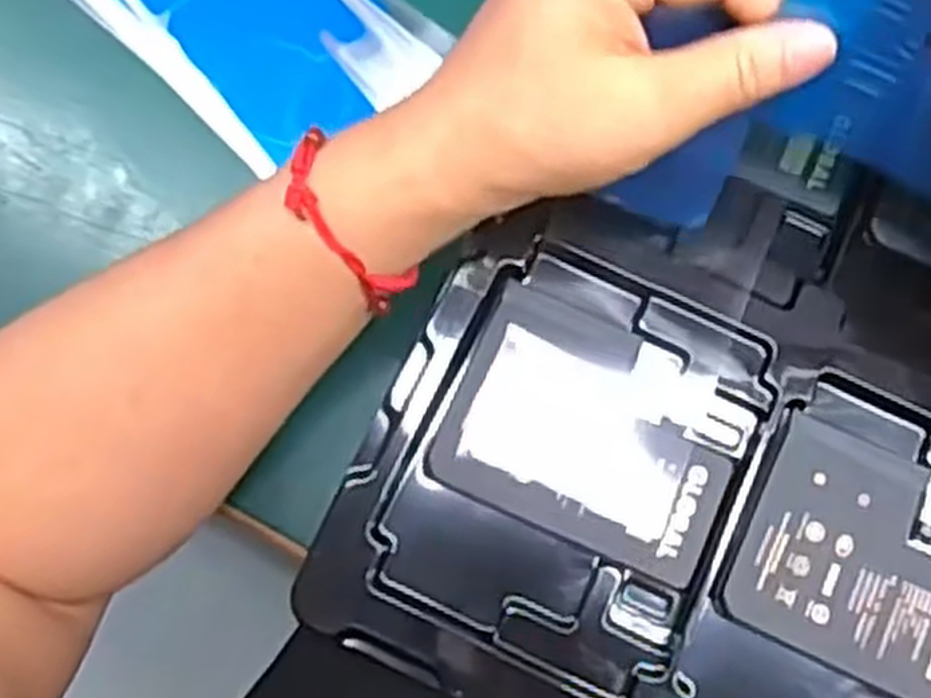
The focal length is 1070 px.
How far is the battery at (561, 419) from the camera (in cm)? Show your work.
Endpoints: (463, 374), (722, 495)
Actual span: about 9.1 cm
Span in pixels = sqrt((722 - 463)^2 + (495 - 374)^2) = 286 px
Distance from the camera = focal length * actual span / span in pixels = 1070 * 9.1 / 286 = 34.0 cm
